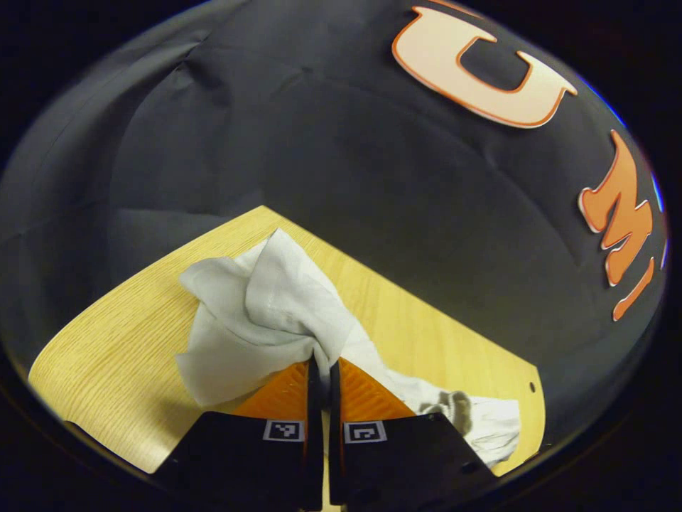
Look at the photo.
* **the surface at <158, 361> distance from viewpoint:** 157 millimeters
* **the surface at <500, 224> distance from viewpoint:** 408 millimeters
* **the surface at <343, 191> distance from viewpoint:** 463 millimeters
